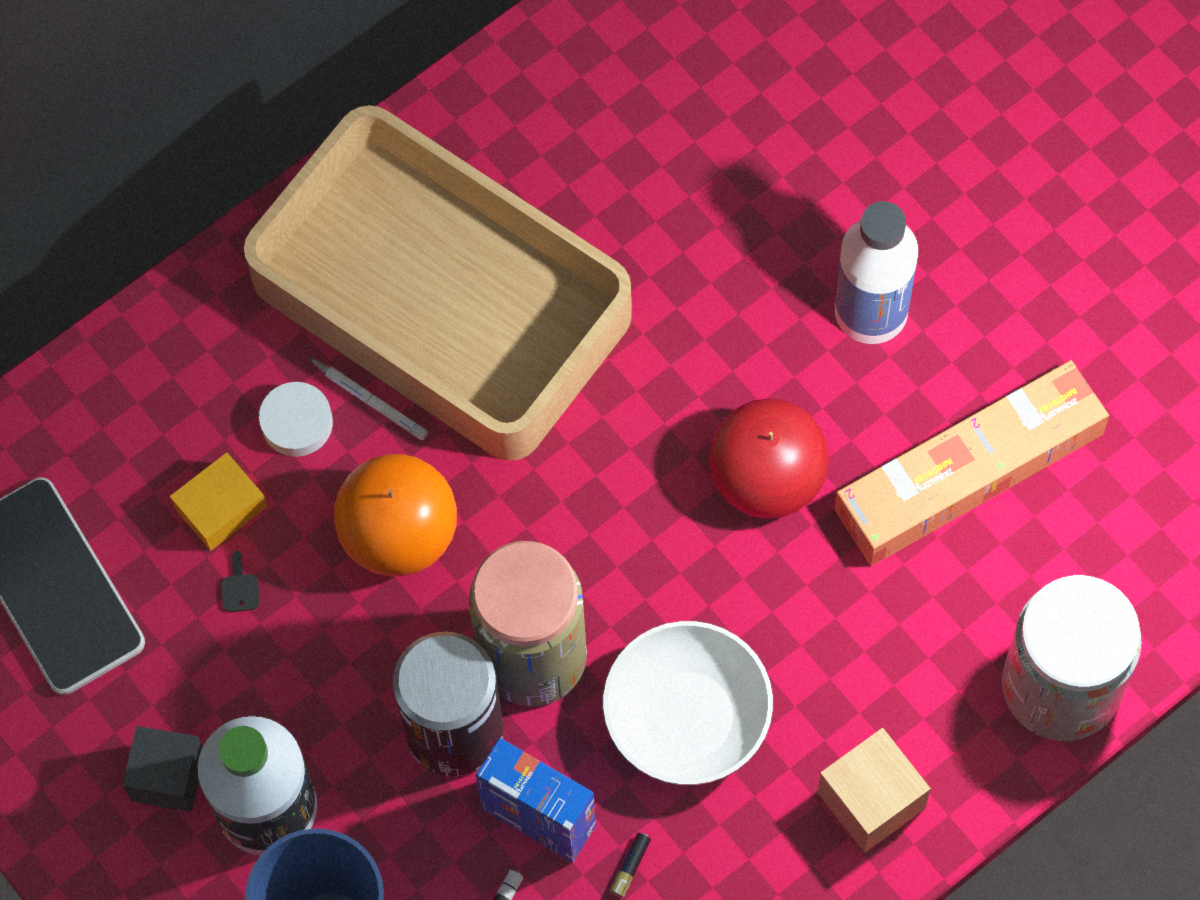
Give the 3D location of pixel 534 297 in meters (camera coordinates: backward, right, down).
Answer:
(-2.487, -0.046, -0.107)

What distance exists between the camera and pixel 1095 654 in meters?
2.261

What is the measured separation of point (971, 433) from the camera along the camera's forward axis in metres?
2.407

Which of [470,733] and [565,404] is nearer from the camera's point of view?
[470,733]

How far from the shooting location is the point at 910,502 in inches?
94.12

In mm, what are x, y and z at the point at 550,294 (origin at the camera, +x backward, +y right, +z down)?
(-2488, -35, -110)

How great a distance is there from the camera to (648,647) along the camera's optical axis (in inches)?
93.51

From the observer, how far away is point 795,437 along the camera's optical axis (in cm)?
237.2

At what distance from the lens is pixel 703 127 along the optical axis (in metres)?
2.534

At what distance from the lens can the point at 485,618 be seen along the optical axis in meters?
2.256

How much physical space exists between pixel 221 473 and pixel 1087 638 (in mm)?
603

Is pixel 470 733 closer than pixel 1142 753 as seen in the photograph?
Yes

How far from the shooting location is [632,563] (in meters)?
2.420

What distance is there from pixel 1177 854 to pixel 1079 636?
97.2 cm

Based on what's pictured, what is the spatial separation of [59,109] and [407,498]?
361 mm

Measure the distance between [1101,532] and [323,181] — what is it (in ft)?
1.964
